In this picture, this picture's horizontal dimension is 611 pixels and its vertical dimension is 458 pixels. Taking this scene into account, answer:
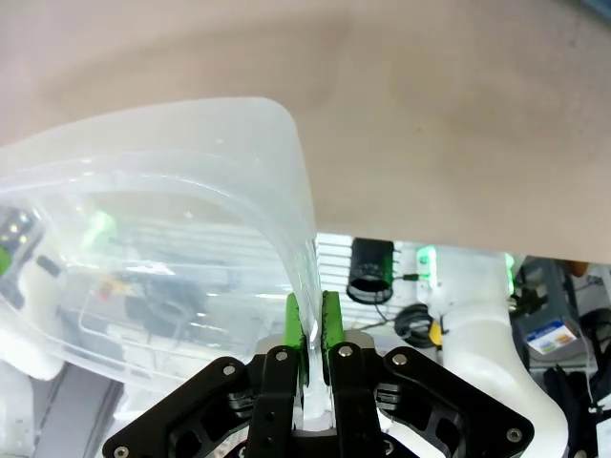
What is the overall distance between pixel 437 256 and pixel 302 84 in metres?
0.38

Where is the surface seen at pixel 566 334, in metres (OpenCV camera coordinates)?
(1.187, 0.446, 1.215)

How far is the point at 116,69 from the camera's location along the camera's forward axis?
290mm

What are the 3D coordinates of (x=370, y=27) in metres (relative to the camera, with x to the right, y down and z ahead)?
(0.051, -0.165, 0.235)

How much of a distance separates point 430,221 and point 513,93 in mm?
171

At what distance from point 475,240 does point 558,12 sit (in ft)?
0.89

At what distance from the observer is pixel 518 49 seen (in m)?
0.21

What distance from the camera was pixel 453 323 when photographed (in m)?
0.45

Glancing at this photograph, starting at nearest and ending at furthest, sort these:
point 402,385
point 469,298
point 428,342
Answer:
point 402,385 → point 469,298 → point 428,342

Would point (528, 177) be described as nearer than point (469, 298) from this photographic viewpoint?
Yes

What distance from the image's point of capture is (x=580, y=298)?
1628mm

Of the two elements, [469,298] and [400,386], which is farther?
[469,298]

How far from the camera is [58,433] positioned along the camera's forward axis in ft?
7.45

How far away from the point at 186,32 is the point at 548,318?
1.68m

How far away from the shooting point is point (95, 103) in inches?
12.71

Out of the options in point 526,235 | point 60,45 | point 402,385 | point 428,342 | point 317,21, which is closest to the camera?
point 402,385

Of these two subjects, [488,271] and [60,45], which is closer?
[60,45]

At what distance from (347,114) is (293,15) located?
0.10 m

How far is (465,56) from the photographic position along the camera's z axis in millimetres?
235

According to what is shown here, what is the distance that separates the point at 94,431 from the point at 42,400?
0.70 m

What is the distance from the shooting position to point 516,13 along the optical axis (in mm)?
194

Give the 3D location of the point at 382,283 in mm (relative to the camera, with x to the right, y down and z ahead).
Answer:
(125, 77, 553)

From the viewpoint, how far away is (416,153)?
0.31 m
